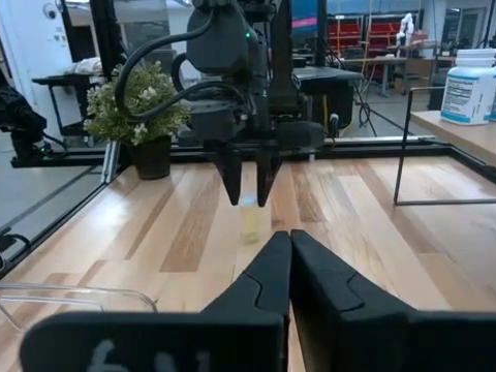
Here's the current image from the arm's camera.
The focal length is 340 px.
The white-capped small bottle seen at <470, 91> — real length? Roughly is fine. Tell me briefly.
Roughly 83 mm at its longest.
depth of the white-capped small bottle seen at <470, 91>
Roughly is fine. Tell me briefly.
380 mm, roughly.
